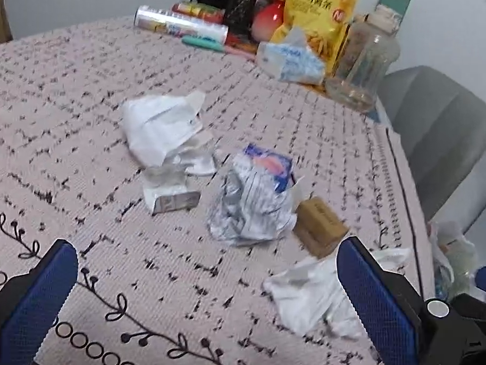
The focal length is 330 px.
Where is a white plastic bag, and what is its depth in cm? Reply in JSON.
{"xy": [161, 123], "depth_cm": 29.2}
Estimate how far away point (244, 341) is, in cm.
18.5
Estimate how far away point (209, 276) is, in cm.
22.2
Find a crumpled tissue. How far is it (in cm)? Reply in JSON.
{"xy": [304, 297], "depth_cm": 20.3}
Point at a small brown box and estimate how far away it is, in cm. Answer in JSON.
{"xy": [320, 227], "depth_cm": 25.5}
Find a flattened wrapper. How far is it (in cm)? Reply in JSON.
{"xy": [172, 195], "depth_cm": 25.3}
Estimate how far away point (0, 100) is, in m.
0.316
